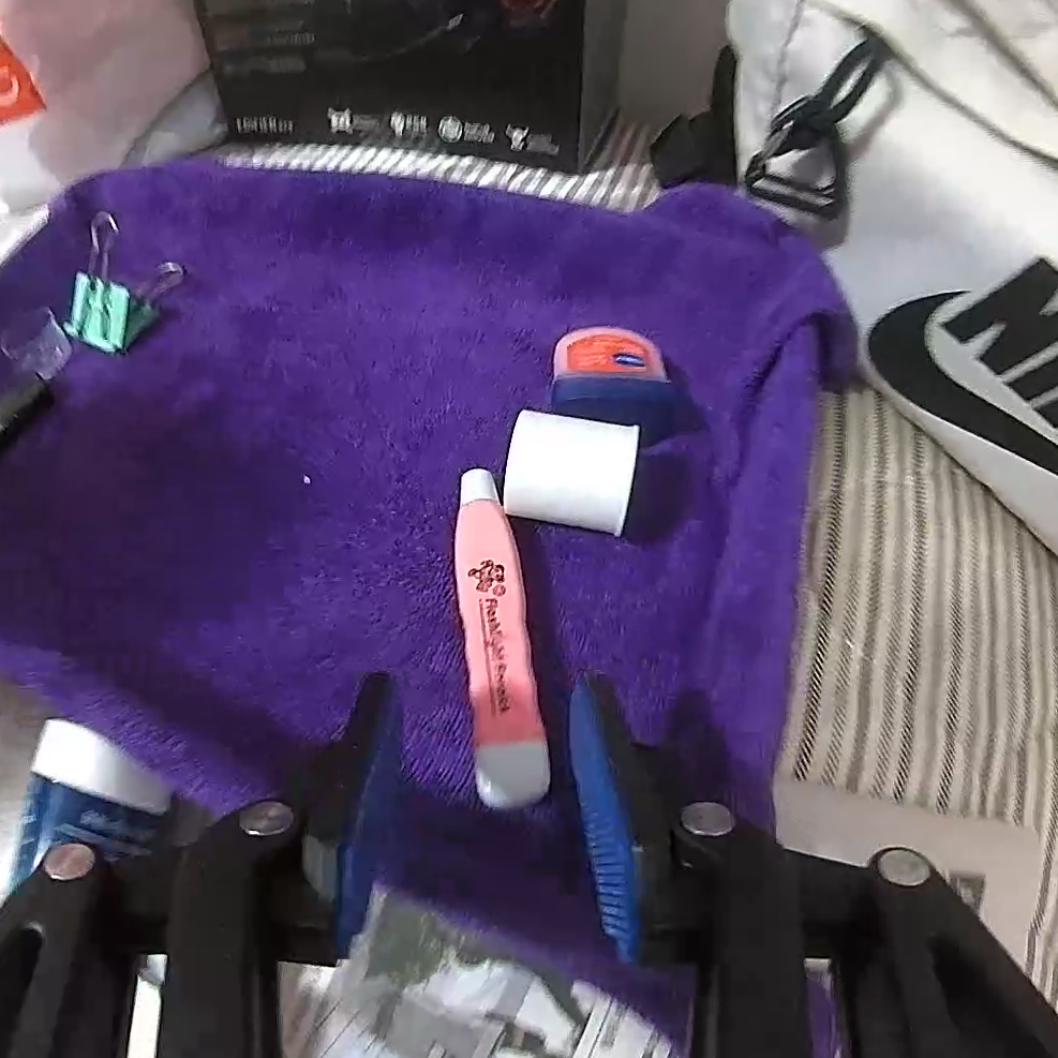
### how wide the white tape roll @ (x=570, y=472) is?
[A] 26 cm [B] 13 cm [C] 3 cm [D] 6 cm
[C]

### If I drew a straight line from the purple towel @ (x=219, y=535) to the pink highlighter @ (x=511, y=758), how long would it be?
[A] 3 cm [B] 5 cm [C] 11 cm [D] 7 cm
[C]

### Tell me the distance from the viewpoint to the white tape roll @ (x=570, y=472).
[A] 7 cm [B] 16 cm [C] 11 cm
[B]

